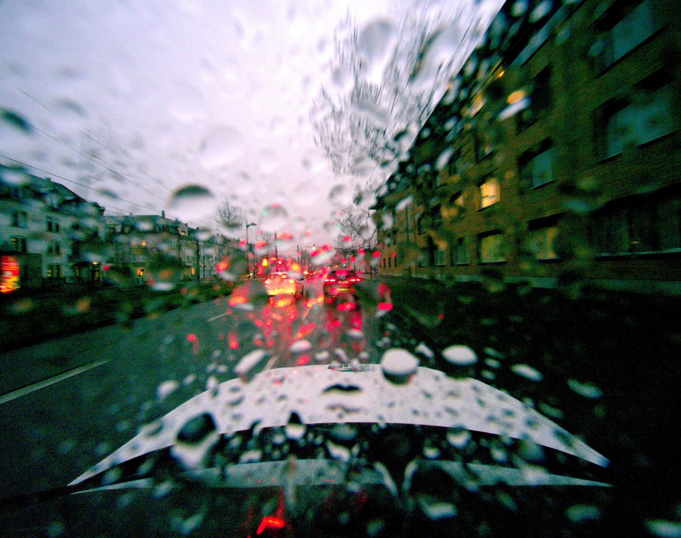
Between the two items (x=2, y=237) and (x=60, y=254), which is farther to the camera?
(x=60, y=254)

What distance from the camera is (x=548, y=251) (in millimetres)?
14264

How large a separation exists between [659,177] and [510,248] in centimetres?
666

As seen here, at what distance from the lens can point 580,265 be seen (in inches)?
404

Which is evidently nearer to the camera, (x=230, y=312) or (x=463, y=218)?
(x=230, y=312)

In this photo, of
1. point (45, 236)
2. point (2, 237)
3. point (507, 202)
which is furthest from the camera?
point (45, 236)

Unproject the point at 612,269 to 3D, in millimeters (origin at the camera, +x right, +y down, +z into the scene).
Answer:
(9555, 63, 9109)

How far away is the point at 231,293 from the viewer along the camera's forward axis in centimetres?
1775

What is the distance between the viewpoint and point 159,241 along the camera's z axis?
62.8 metres

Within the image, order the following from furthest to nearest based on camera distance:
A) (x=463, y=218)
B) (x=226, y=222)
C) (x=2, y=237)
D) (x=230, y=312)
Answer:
(x=2, y=237) → (x=226, y=222) → (x=463, y=218) → (x=230, y=312)

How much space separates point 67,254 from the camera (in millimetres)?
39259

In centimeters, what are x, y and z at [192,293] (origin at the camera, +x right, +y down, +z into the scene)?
(-976, 163, 1634)

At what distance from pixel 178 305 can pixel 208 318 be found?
4364 mm

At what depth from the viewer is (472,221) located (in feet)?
58.3

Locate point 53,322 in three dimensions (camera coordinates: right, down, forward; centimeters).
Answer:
(-829, 155, 725)

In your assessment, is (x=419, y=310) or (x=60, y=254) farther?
(x=60, y=254)

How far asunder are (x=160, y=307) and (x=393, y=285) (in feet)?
47.4

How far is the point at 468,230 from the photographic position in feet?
60.2

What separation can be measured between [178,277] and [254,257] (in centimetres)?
2092

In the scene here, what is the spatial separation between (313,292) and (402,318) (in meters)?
4.80

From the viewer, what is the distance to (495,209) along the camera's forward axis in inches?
603

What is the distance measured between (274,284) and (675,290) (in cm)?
1432

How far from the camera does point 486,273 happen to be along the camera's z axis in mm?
16420
